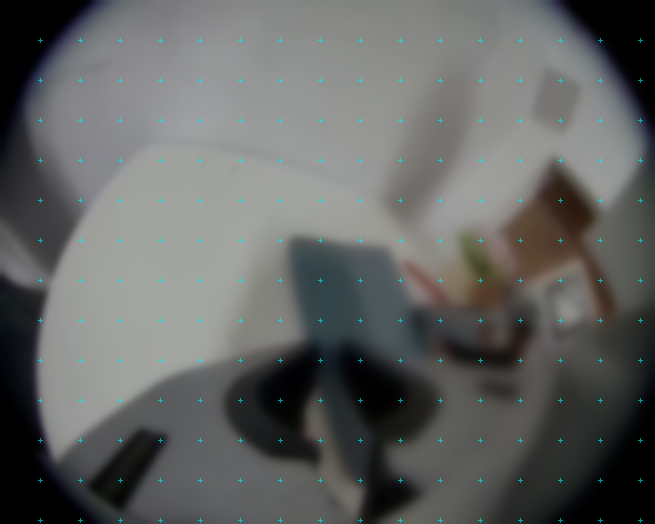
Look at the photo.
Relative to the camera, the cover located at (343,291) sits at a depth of sixteen centimetres.
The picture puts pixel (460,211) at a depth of fifty-two centimetres.
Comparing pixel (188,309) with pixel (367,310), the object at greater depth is pixel (367,310).
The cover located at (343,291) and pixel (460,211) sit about sixty-nine centimetres from each other.
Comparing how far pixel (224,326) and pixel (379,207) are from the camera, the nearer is pixel (224,326).
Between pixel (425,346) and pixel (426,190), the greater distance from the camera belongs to pixel (426,190).
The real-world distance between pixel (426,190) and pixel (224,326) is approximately sixty-one centimetres.
